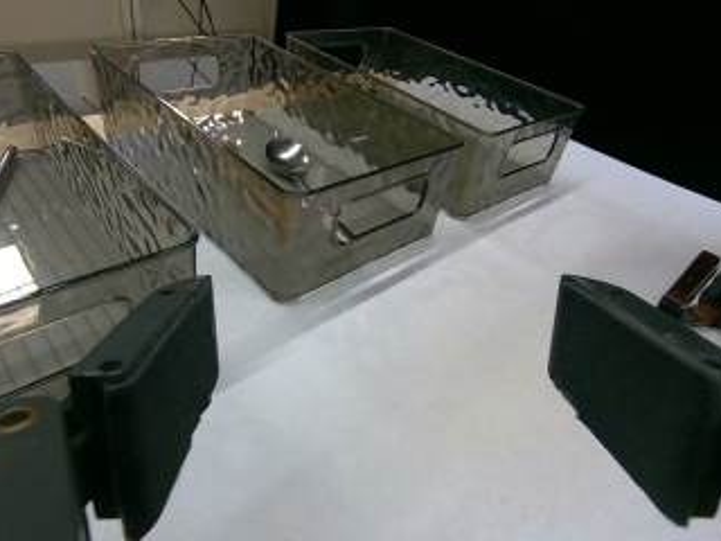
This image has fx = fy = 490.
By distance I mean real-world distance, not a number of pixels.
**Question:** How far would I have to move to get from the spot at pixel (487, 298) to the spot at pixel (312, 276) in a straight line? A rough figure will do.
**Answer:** about 12 cm

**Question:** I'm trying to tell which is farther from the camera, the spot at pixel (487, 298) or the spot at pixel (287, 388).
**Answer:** the spot at pixel (487, 298)

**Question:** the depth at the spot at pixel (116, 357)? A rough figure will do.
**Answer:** about 7 cm

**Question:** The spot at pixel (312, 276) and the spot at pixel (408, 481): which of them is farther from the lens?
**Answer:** the spot at pixel (312, 276)

